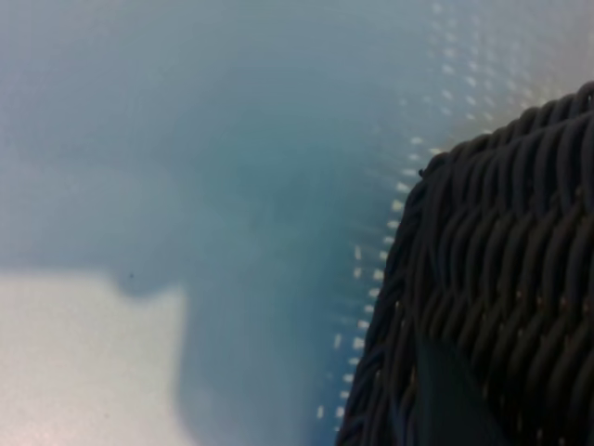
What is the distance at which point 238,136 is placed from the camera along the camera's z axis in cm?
10.4

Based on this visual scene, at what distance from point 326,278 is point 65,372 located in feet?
0.197

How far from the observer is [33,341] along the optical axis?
90 millimetres

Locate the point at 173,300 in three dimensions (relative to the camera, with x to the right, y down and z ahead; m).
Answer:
(-0.027, 0.019, 0.102)

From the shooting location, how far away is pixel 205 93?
100 mm

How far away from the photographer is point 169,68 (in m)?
0.096

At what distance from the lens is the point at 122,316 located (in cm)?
9.7

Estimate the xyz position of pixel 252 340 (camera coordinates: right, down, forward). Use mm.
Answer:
(-12, 30, 112)

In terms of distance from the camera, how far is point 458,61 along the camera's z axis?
13.3cm

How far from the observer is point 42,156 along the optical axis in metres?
0.087

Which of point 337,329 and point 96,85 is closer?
point 96,85

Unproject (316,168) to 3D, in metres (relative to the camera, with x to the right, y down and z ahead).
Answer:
(0.003, -0.010, 0.115)

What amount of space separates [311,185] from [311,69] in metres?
0.027

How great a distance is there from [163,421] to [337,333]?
0.151ft

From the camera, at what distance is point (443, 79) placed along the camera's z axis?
131mm

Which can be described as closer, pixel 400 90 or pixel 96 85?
pixel 96 85

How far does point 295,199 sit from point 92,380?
57 mm

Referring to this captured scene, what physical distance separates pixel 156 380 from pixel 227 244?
3.2 cm

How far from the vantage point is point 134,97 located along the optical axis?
0.306ft

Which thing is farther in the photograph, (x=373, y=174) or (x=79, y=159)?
(x=373, y=174)
